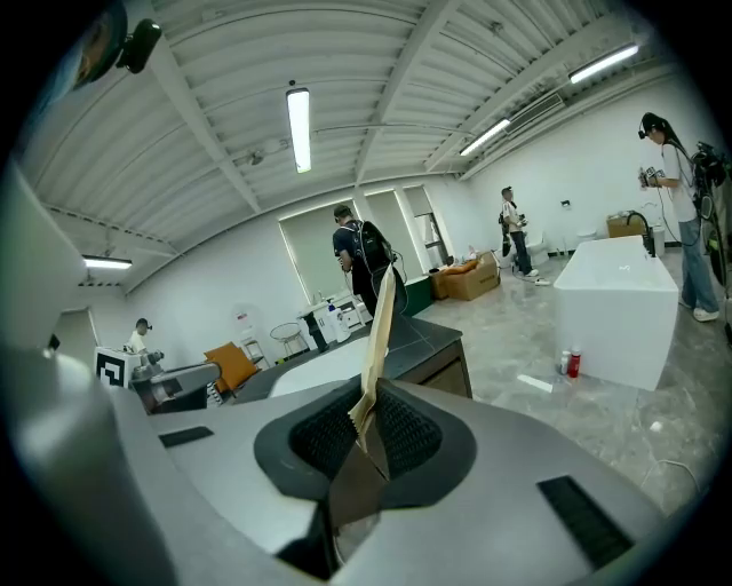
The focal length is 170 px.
- The spot at (496, 280) is less than 500 cm from camera, true? Return a boolean.
- true
- depth from camera for the spot at (316, 290)
Tell me briefly.
- Around 325 cm.
- What's the depth of the spot at (452, 306) in this frame? Tell me briefly.
- 269 cm, roughly.
- Depth of the spot at (396, 160) minus depth of the spot at (293, 183)? Tell me briefly.
- Roughly 40 cm farther from the camera.
- Give me the range from the camera to the spot at (255, 292). Answer in a sentence.
- It's roughly 286 cm from the lens.
- Estimate the real-world distance between the spot at (452, 306) and the spot at (496, 280). Answer in a sentence.
- It comes to 96 cm.
- Distance, the spot at (316, 290) to the spot at (396, 160)? Tell me briefly.
- Just about 311 cm.
- So how far away from us is the spot at (507, 183) in this picture? Tell me briefly.
- Looks like 298 cm.
